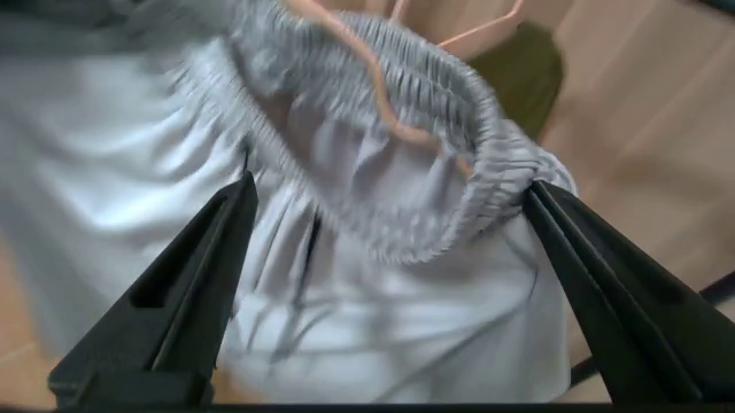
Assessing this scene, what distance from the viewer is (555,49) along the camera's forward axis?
487 mm
